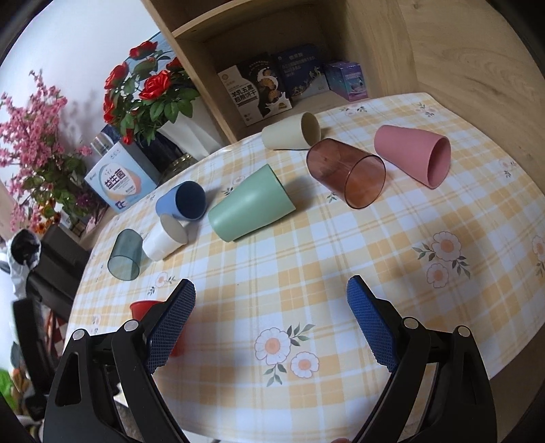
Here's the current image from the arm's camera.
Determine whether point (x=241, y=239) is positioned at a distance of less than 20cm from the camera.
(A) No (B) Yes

A

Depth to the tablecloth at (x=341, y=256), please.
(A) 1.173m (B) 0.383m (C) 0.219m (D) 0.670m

C

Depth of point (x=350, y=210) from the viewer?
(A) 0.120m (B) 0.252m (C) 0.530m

B

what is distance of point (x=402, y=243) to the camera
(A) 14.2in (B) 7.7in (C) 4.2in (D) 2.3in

B

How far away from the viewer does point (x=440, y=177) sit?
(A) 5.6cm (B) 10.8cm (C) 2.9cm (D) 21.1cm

D

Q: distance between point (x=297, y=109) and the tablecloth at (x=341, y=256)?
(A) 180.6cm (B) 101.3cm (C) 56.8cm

C

